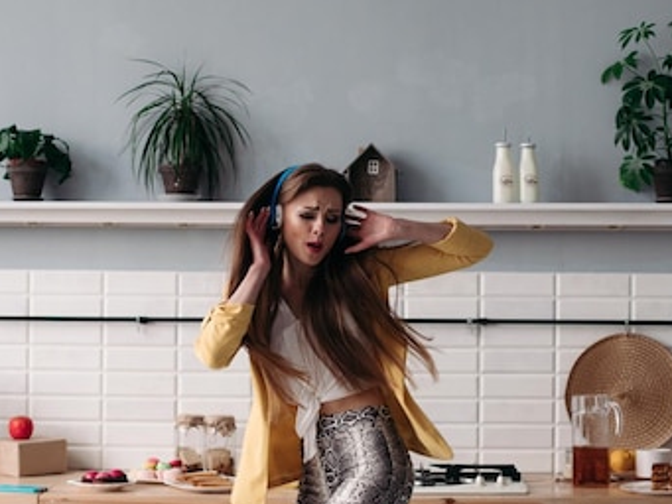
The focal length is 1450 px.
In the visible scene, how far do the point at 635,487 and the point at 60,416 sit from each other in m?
1.82

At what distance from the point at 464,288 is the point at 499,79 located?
68cm

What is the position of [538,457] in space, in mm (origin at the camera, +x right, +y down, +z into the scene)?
(644, 653, 4596)

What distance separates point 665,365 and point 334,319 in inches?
61.8

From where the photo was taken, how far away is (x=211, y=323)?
11.0 ft

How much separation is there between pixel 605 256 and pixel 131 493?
1.70 metres

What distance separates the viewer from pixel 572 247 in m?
4.66

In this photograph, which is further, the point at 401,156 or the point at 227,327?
the point at 401,156

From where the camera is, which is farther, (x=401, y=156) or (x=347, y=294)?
(x=401, y=156)

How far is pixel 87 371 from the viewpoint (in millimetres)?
4651

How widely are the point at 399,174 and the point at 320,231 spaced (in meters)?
1.32

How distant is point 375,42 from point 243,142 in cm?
53

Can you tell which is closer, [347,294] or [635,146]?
[347,294]

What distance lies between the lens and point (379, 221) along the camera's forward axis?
11.5ft

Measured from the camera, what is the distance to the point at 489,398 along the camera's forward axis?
461cm

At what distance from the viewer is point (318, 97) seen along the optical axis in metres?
4.68

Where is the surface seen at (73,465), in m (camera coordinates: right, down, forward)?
(-0.84, 0.68, 4.62)

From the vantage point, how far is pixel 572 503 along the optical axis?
399 cm

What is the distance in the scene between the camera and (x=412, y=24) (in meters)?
4.69

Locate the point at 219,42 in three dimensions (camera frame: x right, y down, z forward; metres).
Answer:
(-0.38, -0.68, 4.70)

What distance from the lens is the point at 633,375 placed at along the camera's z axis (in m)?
4.60
